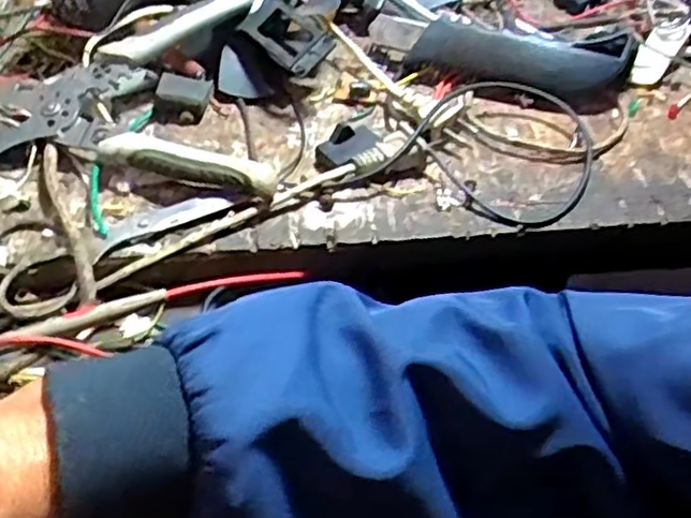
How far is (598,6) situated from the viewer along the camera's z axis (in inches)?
20.70

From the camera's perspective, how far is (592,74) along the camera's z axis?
0.445 m

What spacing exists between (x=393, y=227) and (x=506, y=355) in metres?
0.113

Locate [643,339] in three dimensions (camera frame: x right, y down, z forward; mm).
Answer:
(124, 34, 306)

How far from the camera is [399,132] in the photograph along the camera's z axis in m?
0.413

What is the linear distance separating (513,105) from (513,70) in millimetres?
22

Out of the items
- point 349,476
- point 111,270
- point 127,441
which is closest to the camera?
point 127,441

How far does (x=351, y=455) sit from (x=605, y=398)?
10.8 cm

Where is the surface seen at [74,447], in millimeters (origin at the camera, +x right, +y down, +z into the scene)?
(-86, 60, 232)

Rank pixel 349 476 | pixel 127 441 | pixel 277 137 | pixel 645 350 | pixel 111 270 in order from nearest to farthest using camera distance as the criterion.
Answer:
1. pixel 127 441
2. pixel 349 476
3. pixel 645 350
4. pixel 111 270
5. pixel 277 137

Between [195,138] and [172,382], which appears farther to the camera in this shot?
[195,138]

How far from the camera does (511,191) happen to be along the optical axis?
1.340ft

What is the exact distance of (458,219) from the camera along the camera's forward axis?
395 mm

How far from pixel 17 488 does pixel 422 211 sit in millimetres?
243

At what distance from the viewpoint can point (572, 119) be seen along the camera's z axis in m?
0.448

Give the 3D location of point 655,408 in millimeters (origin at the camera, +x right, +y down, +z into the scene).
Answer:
(123, 59, 293)

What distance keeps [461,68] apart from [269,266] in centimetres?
18.2

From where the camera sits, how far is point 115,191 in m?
0.400

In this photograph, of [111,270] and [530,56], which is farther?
[530,56]

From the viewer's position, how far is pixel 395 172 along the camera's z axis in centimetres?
40.9

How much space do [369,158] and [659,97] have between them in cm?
20.1

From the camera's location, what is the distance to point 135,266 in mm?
368

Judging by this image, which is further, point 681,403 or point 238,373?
point 681,403
